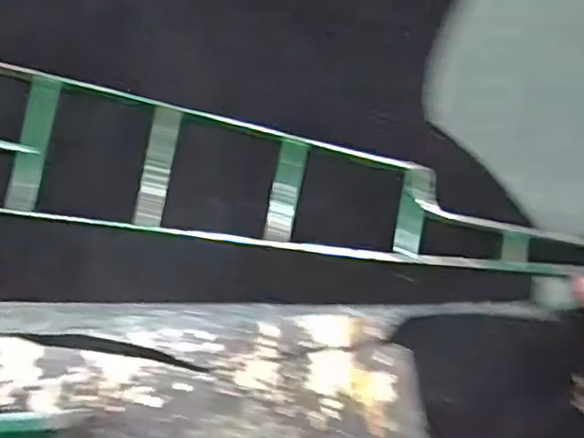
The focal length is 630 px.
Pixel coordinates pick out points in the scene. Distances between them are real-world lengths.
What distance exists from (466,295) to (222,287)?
0.591 feet

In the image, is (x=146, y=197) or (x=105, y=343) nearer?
(x=146, y=197)

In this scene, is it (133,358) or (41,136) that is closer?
(41,136)

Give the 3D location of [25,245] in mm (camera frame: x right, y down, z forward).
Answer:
(-190, 19, 438)

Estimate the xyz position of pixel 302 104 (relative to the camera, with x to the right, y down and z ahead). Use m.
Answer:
(0.008, -0.088, 0.481)

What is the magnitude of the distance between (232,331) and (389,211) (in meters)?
0.15

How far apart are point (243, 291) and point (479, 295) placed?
6.83 inches

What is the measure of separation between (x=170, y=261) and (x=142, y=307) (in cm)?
4.1

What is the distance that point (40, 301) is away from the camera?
0.45 m

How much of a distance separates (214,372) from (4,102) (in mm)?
242

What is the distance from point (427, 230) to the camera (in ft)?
1.42

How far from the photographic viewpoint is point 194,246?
46.0 centimetres

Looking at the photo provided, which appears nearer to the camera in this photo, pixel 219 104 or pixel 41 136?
pixel 41 136

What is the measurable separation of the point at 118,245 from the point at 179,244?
4.4cm

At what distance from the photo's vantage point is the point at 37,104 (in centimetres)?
41.7

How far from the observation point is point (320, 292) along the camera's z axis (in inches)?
18.55

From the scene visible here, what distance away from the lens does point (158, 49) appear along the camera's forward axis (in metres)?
0.47

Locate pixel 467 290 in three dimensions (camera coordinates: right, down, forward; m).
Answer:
(0.127, 0.052, 0.464)

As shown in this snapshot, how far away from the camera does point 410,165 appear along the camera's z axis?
1.424 feet

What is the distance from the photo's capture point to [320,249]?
1.404 feet

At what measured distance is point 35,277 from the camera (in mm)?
445
